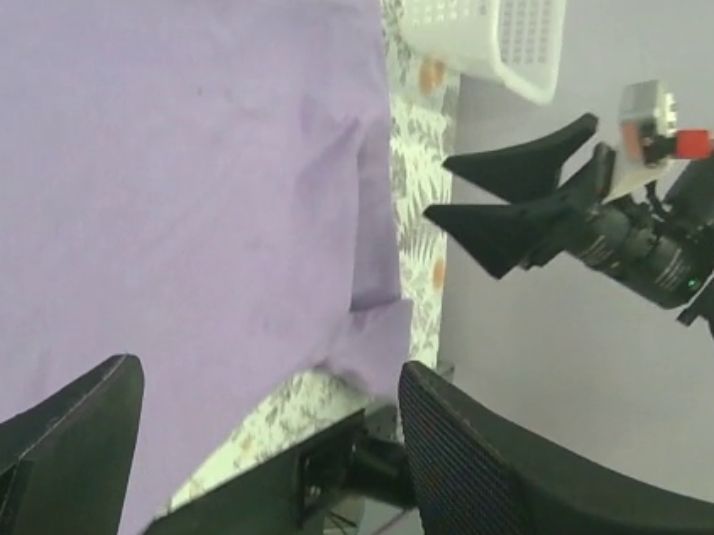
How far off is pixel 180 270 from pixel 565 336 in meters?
0.586

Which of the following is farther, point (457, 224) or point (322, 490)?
point (322, 490)

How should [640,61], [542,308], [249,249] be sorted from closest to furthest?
1. [249,249]
2. [640,61]
3. [542,308]

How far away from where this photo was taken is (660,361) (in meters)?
0.813

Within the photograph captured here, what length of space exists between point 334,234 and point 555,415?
0.456 m

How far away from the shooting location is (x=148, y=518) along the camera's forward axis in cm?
40.0

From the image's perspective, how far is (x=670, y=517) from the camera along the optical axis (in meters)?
0.066

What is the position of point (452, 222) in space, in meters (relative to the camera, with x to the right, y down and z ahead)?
(0.074, -0.035, 0.543)

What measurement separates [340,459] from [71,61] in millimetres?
448

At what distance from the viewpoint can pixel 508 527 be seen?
0.262 ft

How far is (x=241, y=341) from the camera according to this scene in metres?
0.477

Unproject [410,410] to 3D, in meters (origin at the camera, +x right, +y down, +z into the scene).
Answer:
(0.010, 0.029, 0.135)

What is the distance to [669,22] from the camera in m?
0.782

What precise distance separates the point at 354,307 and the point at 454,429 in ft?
1.706

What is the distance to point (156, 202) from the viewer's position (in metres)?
0.383

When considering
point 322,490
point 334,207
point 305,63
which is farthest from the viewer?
point 322,490

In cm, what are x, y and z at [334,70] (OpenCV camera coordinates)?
(-2.0, -16.4, 56.0)

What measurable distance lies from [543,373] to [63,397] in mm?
823

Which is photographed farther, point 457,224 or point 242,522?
point 457,224

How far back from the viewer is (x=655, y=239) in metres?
0.520

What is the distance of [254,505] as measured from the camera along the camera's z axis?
51.5cm

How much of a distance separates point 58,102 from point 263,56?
0.608ft

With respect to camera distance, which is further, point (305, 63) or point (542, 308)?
point (542, 308)
